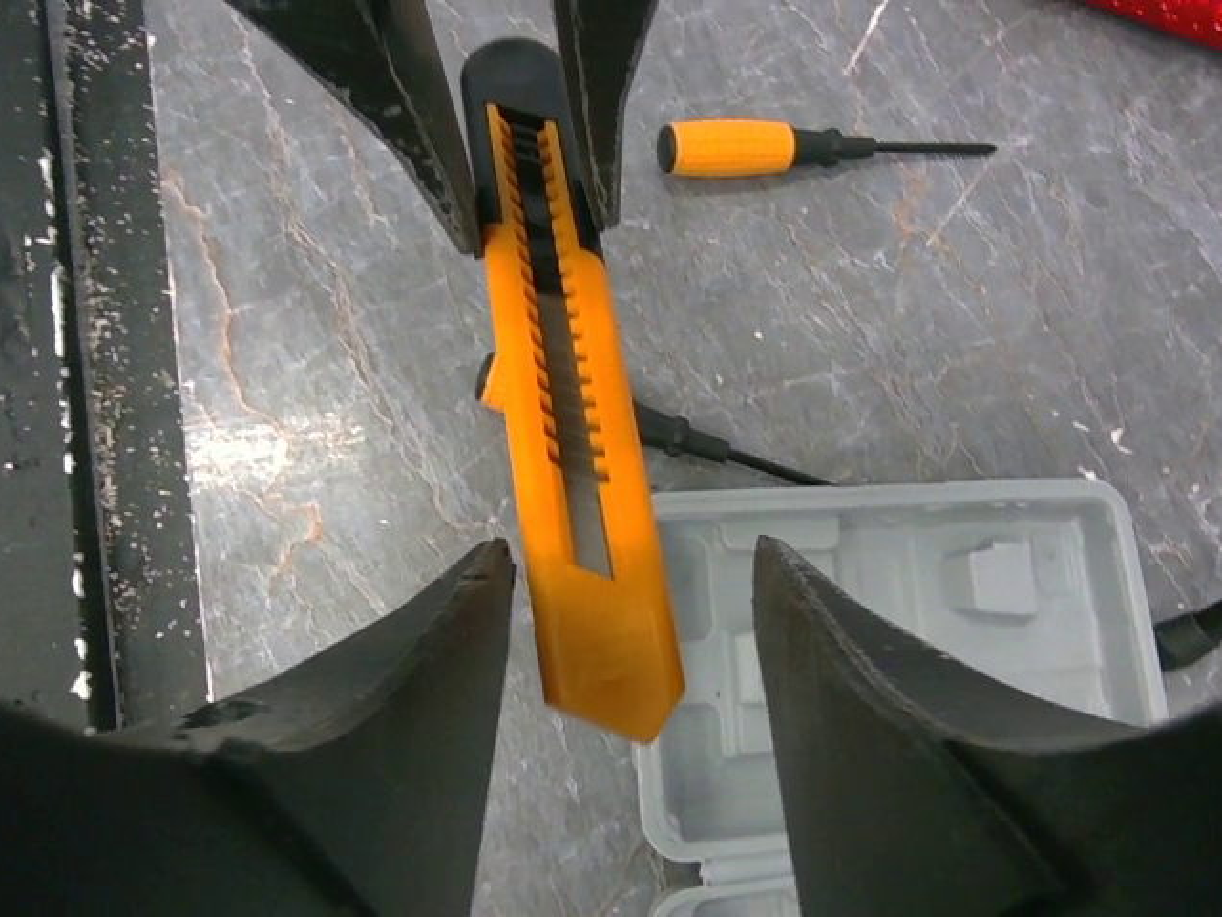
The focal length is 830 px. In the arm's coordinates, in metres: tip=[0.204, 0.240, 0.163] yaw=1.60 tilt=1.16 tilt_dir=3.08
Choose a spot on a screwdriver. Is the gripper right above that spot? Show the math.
Screwdriver: at (701, 148)
Spot straight below the gripper: (633, 556)
Error right in the picture ≈ 0.051 m
Error up in the picture ≈ 0.183 m
Picture right, in the arm's axes = (cos(yaw), sin(yaw)) = (cos(1.60), sin(1.60)) = (-0.029, 1.000)
Picture up, in the arm's axes = (-sin(yaw), cos(yaw)) = (-1.000, -0.029)
Move = error right × picture right + error up × picture up = 0.051 × (-0.029, 1.000) + 0.183 × (-1.000, -0.029) = (-0.184, 0.046) m
New position = tip + move = (0.204, 0.240) + (-0.184, 0.046) = (0.020, 0.286) m
Distance to move = √((-0.184)² + 0.046²) = 0.190 m
Lined up (within 0.02 m)? 0.190 ≥ 0.02, so no
